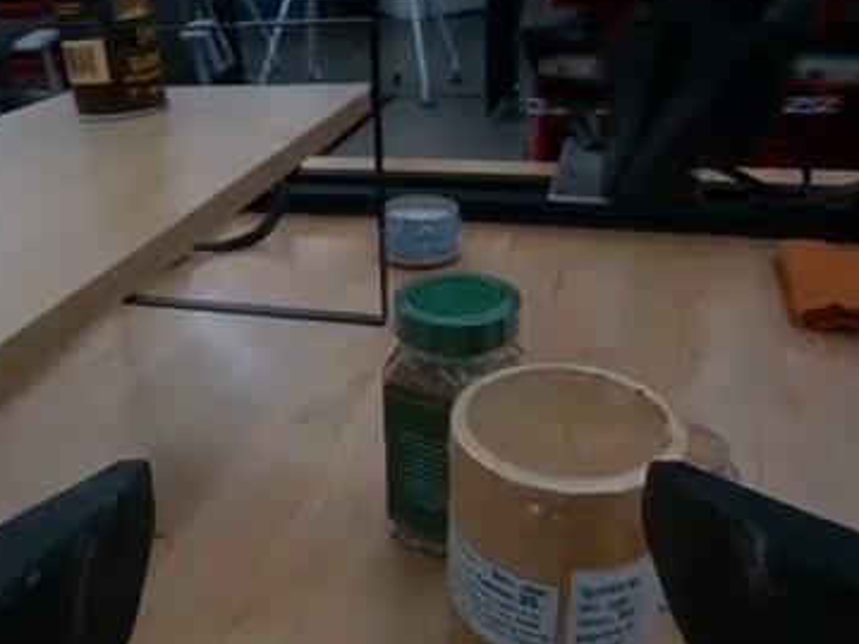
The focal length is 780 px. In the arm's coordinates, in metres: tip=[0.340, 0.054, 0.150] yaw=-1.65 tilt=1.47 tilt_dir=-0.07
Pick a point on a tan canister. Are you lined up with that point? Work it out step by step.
Tan canister: pixel (563, 429)
Where the gripper would land, going straight down: below the image
Error right in the image ≈ 0.052 m
Error up in the image ≈ 0.094 m
Image right, in the arm's axes = (cos(yaw), sin(yaw)) = (cos(-1.65), sin(-1.65)) = (-0.079, -0.997)
Image up, in the arm's axes = (-sin(yaw), cos(yaw)) = (0.997, -0.079)
Move = error right × image right + error up × image up = 0.052 × (-0.079, -0.997) + 0.094 × (0.997, -0.079) = (0.090, -0.059) m
Goal = tip + move = (0.340, 0.054) + (0.090, -0.059) = (0.430, -0.005) m
Distance to move = √(0.090² + (-0.059)²) = 0.108 m
Lined up (within 0.02 m)? 0.108 ≥ 0.02, so no
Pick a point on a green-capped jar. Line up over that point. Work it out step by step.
Green-capped jar: pixel (458, 307)
Where the gripper would land, going straight down: below the image
Error right in the image ≈ 0.032 m
Error up in the image ≈ 0.166 m
Image right, in the arm's axes = (cos(yaw), sin(yaw)) = (cos(-1.65), sin(-1.65)) = (-0.079, -0.997)
Image up, in the arm's axes = (-sin(yaw), cos(yaw)) = (0.997, -0.079)
Move = error right × image right + error up × image up = 0.032 × (-0.079, -0.997) + 0.166 × (0.997, -0.079) = (0.163, -0.045) m
Goal = tip + move = (0.340, 0.054) + (0.163, -0.045) = (0.503, 0.009) m
Distance to move = √(0.163² + (-0.045)²) = 0.169 m
Lined up to begin with (within 0.02 m)? 0.169 ≥ 0.02, so no
